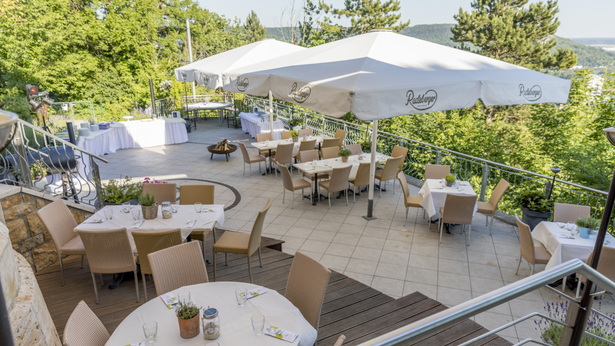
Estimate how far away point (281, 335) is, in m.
2.469
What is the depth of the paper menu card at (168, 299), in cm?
286.7
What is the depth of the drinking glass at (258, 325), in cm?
247.3
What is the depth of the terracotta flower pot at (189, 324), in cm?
240.8
